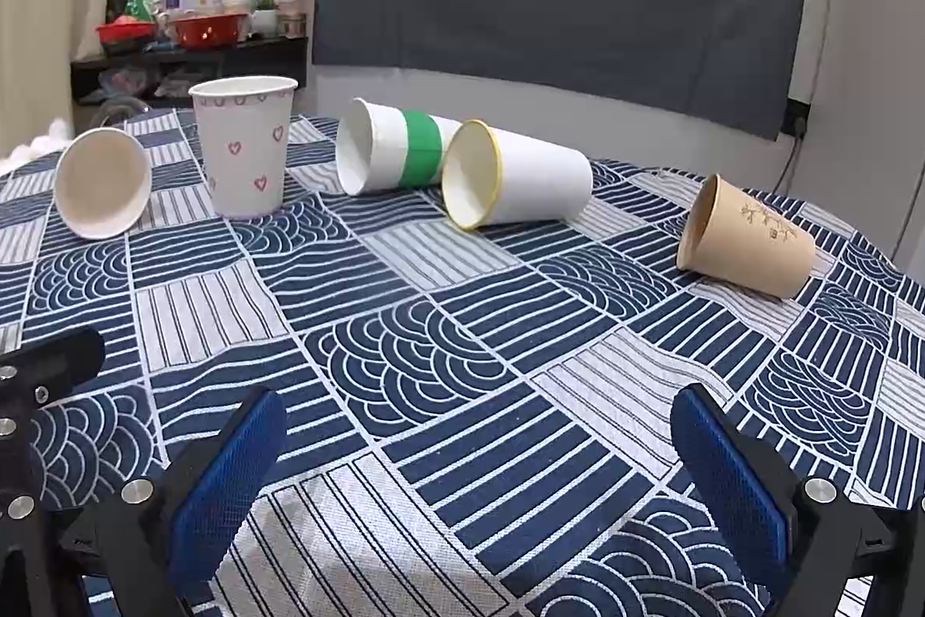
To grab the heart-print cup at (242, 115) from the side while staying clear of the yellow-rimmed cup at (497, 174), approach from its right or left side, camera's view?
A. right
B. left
B.
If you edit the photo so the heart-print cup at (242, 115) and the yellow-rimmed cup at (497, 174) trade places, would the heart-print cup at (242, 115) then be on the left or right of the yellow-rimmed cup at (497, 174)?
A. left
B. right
B.
